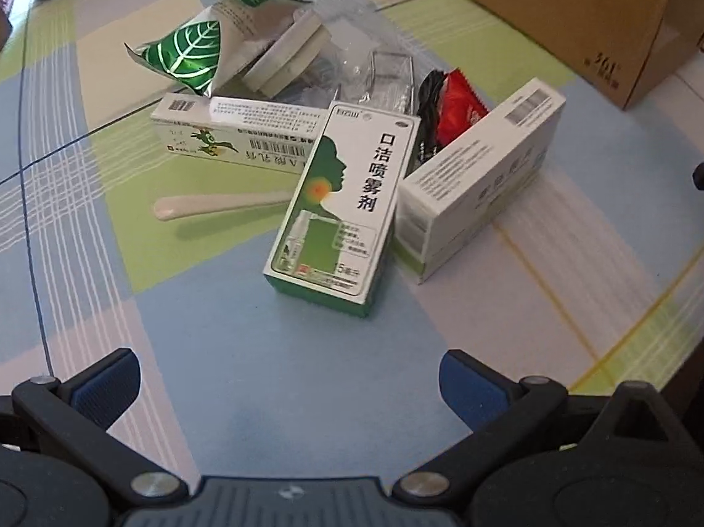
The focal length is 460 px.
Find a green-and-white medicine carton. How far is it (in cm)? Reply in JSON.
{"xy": [225, 128], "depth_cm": 29.0}
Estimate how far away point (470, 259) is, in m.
0.256
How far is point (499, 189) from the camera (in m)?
0.230
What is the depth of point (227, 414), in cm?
23.2
